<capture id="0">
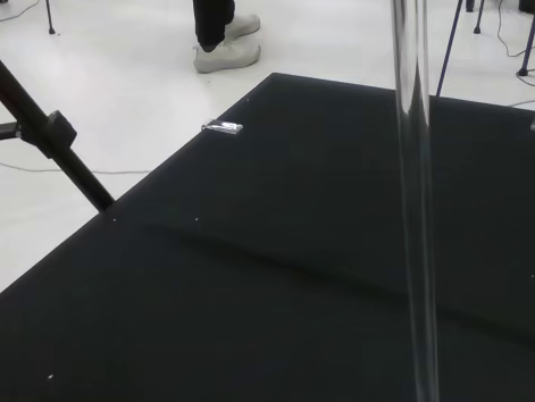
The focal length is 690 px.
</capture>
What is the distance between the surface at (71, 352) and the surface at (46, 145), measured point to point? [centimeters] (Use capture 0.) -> 21.6
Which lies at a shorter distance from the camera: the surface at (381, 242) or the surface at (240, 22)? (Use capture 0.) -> surface at (381, 242)
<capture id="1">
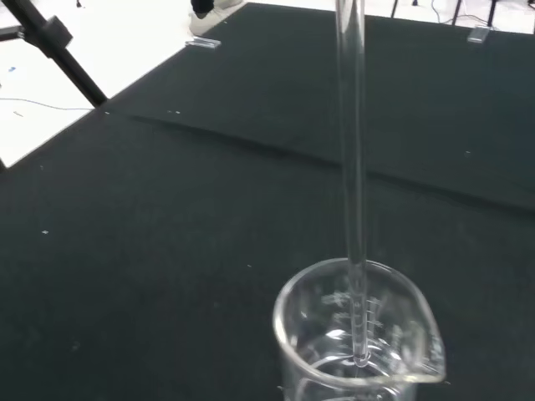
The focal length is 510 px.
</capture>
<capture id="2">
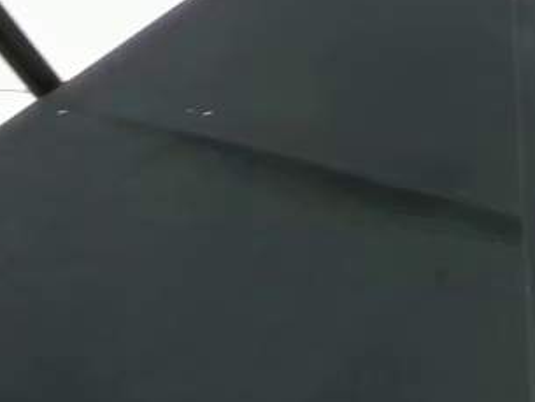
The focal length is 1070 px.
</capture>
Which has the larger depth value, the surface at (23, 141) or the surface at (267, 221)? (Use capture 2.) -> surface at (23, 141)
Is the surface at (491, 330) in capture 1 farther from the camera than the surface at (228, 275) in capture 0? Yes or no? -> no
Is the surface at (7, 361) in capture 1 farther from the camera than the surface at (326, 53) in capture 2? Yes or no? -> no
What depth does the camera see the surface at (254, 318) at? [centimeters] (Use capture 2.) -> 44.6
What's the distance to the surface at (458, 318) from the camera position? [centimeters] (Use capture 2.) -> 43.0
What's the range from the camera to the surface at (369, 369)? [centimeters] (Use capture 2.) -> 41.3
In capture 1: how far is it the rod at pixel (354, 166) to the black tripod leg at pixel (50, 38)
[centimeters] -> 35.2
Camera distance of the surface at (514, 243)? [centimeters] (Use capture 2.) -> 46.3
